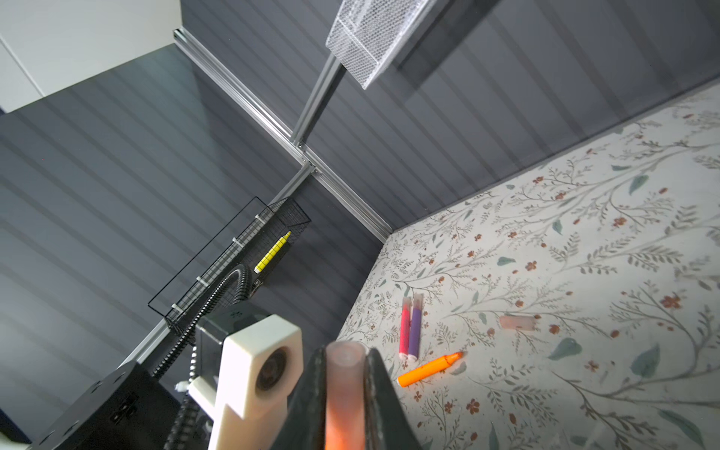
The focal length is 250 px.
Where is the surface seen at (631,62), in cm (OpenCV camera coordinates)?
(43.2, -22.4, 38.2)

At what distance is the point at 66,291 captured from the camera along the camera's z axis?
0.533 meters

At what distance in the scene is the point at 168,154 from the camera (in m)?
0.703

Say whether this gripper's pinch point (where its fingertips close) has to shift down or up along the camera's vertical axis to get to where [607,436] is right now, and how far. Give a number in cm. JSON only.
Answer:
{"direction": "down", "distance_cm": 11.8}

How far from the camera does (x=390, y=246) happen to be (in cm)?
83.7

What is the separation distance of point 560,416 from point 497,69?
50.3 cm

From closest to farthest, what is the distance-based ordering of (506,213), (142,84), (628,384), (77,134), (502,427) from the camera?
(628,384) < (502,427) < (506,213) < (77,134) < (142,84)

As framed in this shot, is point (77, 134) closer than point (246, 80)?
Yes

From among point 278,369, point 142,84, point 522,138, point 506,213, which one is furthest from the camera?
point 142,84

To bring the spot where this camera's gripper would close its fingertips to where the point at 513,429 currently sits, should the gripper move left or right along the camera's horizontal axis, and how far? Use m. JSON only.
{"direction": "right", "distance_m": 0.174}

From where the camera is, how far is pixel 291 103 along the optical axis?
792 millimetres

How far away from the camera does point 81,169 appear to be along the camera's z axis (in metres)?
0.605

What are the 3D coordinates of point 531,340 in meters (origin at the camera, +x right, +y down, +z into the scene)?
(0.223, 0.137, 0.303)

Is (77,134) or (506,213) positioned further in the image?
(77,134)

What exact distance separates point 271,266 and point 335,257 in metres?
0.285

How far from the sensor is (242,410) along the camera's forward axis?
0.343 ft

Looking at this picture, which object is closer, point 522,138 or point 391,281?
point 522,138

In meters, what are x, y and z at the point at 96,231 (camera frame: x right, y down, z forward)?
(-0.579, 0.026, 0.583)

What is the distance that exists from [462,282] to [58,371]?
799 mm

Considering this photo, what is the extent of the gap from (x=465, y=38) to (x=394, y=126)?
235 mm

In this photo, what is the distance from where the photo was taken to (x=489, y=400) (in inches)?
11.70

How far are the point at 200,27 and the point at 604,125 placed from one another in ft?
3.414

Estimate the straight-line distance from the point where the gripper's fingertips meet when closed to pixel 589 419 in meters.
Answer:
0.278

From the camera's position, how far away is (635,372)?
8.67 inches

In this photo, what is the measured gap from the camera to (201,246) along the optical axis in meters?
0.675

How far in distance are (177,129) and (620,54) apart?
97.7cm

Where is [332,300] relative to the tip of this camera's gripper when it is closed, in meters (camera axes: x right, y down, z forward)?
(-0.046, 0.188, 0.701)
